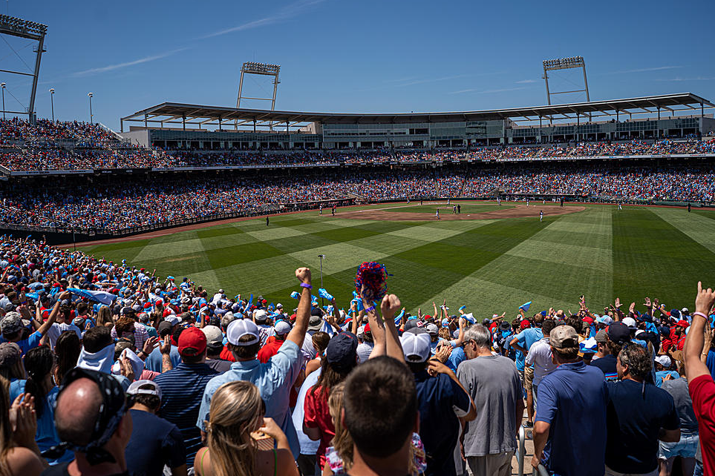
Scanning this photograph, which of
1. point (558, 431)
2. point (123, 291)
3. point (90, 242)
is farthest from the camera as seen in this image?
point (90, 242)

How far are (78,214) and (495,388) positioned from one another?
5375cm

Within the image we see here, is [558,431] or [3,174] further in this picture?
[3,174]

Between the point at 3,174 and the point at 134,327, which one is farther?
the point at 3,174

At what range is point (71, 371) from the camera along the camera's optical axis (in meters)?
2.38

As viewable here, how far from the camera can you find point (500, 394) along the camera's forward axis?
4736 mm

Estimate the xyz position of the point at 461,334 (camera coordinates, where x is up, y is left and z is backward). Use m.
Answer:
(-1.52, -1.63, -7.00)

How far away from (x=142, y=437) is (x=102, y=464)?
918 millimetres

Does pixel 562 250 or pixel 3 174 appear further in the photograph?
pixel 3 174

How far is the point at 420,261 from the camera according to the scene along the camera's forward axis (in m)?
27.3

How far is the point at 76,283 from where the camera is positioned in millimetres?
16004

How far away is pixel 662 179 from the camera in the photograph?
65.7 m

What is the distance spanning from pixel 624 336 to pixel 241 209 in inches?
2335

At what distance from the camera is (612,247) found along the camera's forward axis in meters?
29.2

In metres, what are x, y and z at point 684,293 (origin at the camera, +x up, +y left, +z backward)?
(-2.38, -13.84, -18.85)

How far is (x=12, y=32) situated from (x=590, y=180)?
85.6 metres

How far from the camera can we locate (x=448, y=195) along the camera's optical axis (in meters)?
77.5

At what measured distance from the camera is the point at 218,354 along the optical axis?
19.0 ft

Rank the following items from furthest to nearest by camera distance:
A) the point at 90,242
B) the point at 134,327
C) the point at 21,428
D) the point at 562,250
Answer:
the point at 90,242 → the point at 562,250 → the point at 134,327 → the point at 21,428

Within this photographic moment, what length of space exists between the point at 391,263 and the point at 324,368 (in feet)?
75.0

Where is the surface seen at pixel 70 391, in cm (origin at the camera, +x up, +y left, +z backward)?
(-81, 150, -235)

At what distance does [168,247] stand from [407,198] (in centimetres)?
4785

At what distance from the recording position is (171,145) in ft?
248
